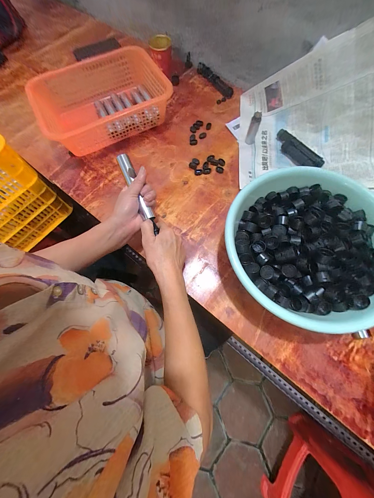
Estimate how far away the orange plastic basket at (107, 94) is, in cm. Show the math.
Opposite edges: (38, 125), (165, 75)
True size: about 38.2 cm
Size in the image = sqrt((165 - 38)^2 + (125 - 75)^2) = 136 px
Focal length: about 190 px
Distance from the camera = focal length * true size / size in the image = 190 * 38.2 / 136 = 53.4 cm
